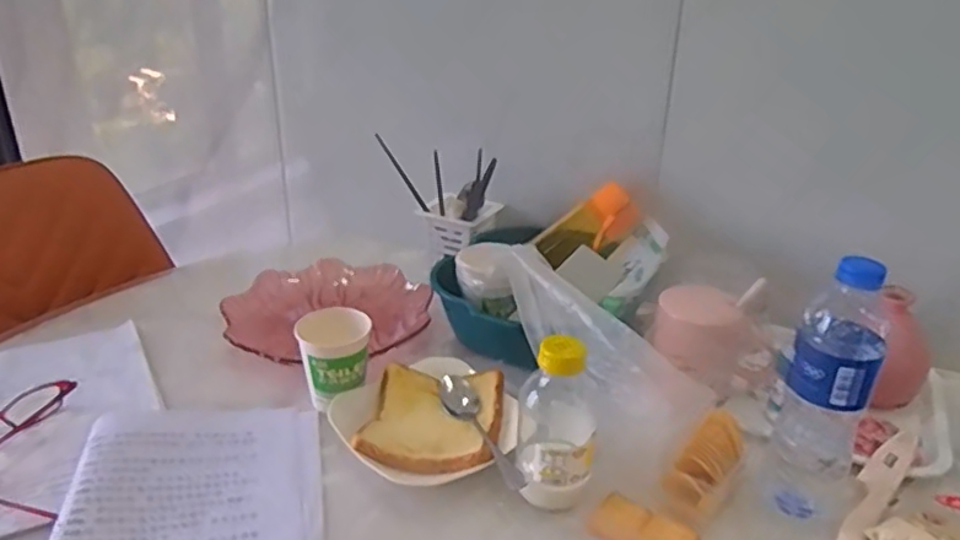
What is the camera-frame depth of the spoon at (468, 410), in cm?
63.0
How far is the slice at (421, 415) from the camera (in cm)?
65.1
